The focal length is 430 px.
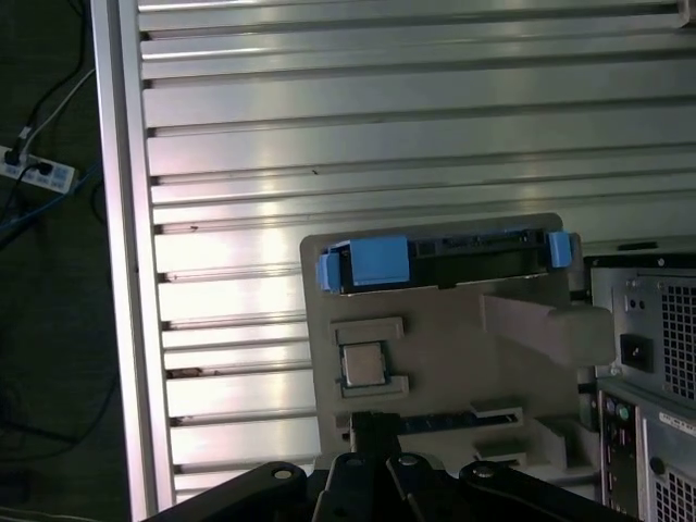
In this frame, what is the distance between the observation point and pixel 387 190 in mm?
357

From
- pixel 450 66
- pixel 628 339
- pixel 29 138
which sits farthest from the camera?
pixel 29 138

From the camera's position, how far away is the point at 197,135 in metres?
0.353

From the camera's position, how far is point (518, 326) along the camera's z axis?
0.935 feet

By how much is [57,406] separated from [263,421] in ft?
3.666

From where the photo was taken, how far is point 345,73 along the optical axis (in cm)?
35.5

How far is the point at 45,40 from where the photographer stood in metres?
1.164

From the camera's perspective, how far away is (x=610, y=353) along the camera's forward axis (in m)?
0.215

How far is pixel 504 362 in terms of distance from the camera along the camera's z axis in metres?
0.354

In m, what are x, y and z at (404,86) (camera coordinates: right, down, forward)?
(0.048, -0.150, 0.356)

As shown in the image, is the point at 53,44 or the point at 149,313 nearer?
the point at 149,313

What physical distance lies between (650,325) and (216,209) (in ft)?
1.122

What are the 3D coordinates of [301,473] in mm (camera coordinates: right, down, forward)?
(-11, 52, 108)

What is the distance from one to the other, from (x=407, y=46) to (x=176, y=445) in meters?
0.383

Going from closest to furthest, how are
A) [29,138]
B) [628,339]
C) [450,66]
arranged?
[628,339]
[450,66]
[29,138]

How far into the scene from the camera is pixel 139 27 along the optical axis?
35.0 cm

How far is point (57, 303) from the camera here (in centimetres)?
116.2

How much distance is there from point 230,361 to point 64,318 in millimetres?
1053

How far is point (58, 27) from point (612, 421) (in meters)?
1.514

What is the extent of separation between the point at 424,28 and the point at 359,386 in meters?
0.299

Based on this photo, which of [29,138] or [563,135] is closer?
[563,135]

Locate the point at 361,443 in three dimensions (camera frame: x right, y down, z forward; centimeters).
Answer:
(0.5, 5.6, 13.7)

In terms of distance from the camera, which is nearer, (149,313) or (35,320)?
(149,313)
